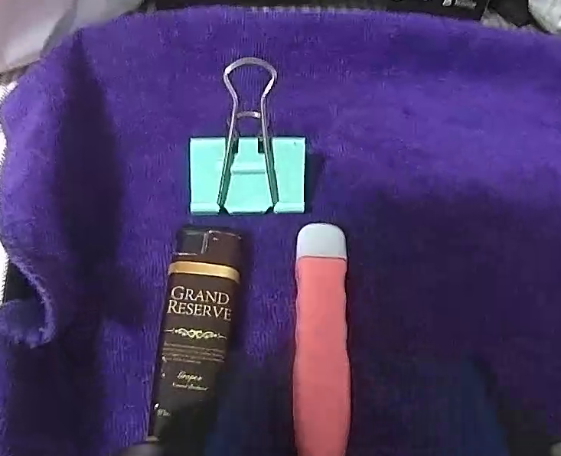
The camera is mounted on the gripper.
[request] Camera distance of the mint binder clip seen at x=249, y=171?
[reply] About 16.4 cm.
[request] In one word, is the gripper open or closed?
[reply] Open
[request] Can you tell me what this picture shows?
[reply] A mint green binder clip, a dark item labelled "Grand Reserve" and a coral-pink object with a grey end lie on a purple cloth.
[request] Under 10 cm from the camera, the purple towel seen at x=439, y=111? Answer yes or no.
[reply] No.
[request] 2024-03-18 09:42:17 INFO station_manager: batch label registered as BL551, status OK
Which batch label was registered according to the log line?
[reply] BL551
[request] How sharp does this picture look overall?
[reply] It is a bit soft and grainy, with fine details slightly blurred.
